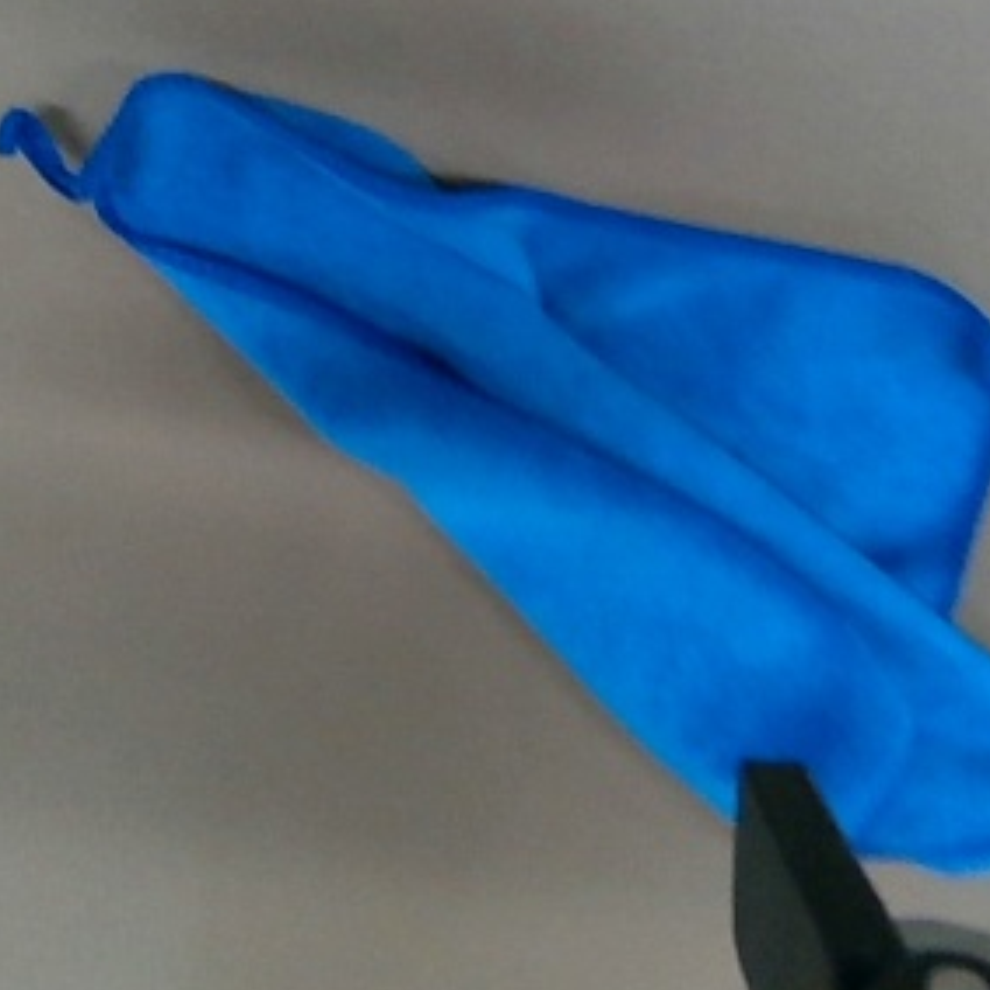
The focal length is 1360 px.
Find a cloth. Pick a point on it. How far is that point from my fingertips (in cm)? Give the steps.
Where the fingertips would meet: pixel (350, 788), depth ≈ 16.4 cm
Cloth: pixel (715, 449), depth ≈ 36.1 cm
Ahead = object depth - fingertip depth = 36.1 - 16.4 = 19.7 cm
Right of the fingertips ≈ 8.4 cm
Down from the fingertips ≈ -1.9 cm
Total distance = sqrt(ahead^2 + right^2 + down^2) = sqrt(19.7^2 + 8.4^2 + (-1.9)^2) = 21.5 cm
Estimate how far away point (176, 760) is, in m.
0.405
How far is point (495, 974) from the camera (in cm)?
43.2
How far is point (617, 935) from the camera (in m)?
0.429
